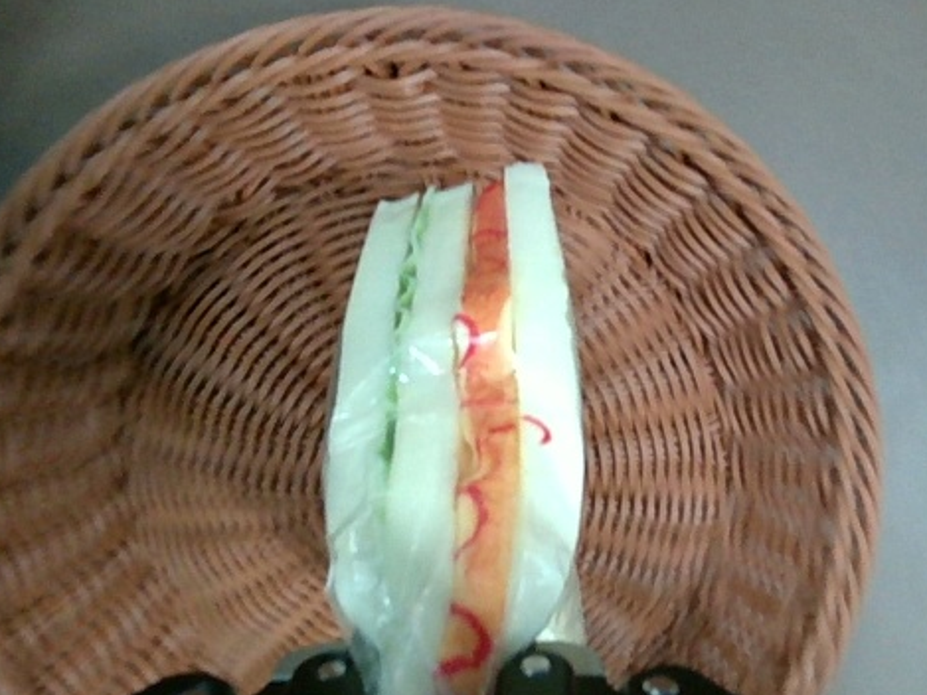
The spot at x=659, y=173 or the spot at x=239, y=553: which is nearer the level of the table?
spot at x=239, y=553
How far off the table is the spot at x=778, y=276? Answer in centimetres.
5.1
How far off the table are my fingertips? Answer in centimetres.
13.0
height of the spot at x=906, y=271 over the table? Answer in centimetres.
0.0
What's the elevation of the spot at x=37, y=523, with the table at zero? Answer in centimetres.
4.0
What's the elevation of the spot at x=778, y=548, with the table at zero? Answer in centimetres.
3.4
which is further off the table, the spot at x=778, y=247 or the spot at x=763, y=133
spot at x=778, y=247
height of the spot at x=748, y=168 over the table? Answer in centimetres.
5.4
